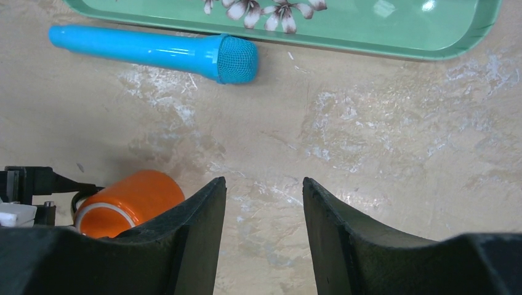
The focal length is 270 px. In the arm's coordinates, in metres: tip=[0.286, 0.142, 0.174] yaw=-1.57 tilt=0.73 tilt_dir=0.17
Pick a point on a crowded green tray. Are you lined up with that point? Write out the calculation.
Crowded green tray: at (413, 29)
Spot straight below the gripper: (285, 160)
Gap right in the picture: about 0.127 m
Gap up in the picture: about 0.135 m
Picture right, in the arm's axes = (cos(yaw), sin(yaw)) = (cos(-1.57), sin(-1.57)) = (0.001, -1.000)
Picture up, in the arm's axes = (-sin(yaw), cos(yaw)) = (1.000, 0.001)
Move = gap right * picture right + gap up * picture up = 0.127 * (0.001, -1.000) + 0.135 * (1.000, 0.001) = (0.135, -0.127) m
Goal = tip + move = (0.286, 0.142) + (0.135, -0.127) = (0.421, 0.015) m
Length of the move = sqrt(0.135^2 + (-0.127)^2) = 0.185 m
Lined up (within 0.02 m)? 0.185 >= 0.02, so no
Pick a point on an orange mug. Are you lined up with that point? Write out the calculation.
Orange mug: at (142, 196)
Spot straight below the gripper: (285, 160)
Gap right in the picture: about -0.145 m
Gap up in the picture: about -0.033 m
Picture right, in the arm's axes = (cos(yaw), sin(yaw)) = (cos(-1.57), sin(-1.57)) = (0.001, -1.000)
Picture up, in the arm's axes = (-sin(yaw), cos(yaw)) = (1.000, 0.001)
Move = gap right * picture right + gap up * picture up = -0.145 * (0.001, -1.000) + (-0.033) * (1.000, 0.001) = (-0.033, 0.145) m
Goal = tip + move = (0.286, 0.142) + (-0.033, 0.145) = (0.253, 0.287) m
Length of the move = sqrt((-0.033)^2 + 0.145^2) = 0.149 m
Lined up (within 0.02 m)? 0.149 >= 0.02, so no
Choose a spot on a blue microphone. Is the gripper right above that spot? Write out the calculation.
Blue microphone: at (218, 56)
Spot straight below the gripper: (285, 160)
Gap right in the picture: about -0.059 m
Gap up in the picture: about 0.105 m
Picture right, in the arm's axes = (cos(yaw), sin(yaw)) = (cos(-1.57), sin(-1.57)) = (0.001, -1.000)
Picture up, in the arm's axes = (-sin(yaw), cos(yaw)) = (1.000, 0.001)
Move = gap right * picture right + gap up * picture up = -0.059 * (0.001, -1.000) + 0.105 * (1.000, 0.001) = (0.105, 0.059) m
Goal = tip + move = (0.286, 0.142) + (0.105, 0.059) = (0.391, 0.201) m
Length of the move = sqrt(0.105^2 + 0.059^2) = 0.120 m
Lined up (within 0.02 m)? 0.120 >= 0.02, so no
